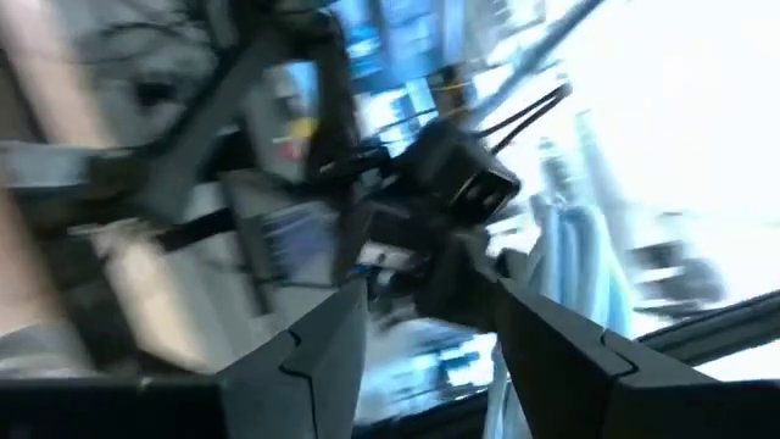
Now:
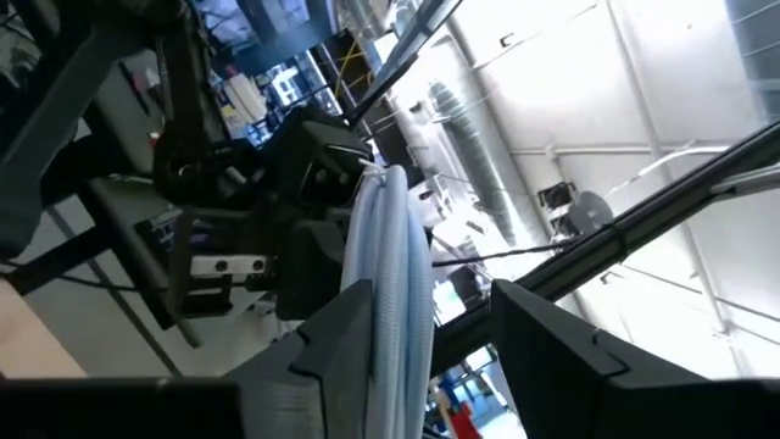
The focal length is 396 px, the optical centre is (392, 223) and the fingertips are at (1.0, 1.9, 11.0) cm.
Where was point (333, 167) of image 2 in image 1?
[483, 188]
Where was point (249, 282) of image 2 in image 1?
[394, 278]
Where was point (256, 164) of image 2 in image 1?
[388, 172]
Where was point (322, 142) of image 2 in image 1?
[480, 163]
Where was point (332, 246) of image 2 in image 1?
[480, 261]
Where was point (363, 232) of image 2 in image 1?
[559, 259]
